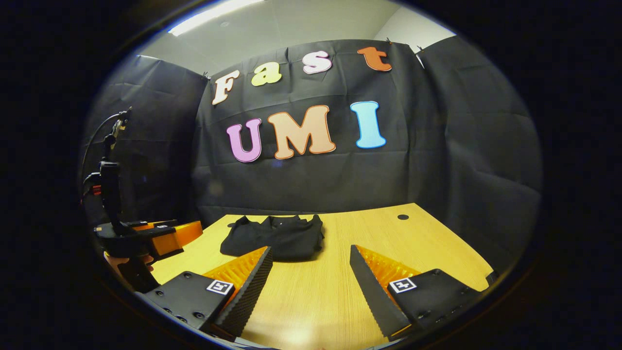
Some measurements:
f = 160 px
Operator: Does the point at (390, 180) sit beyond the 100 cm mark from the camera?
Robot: No.
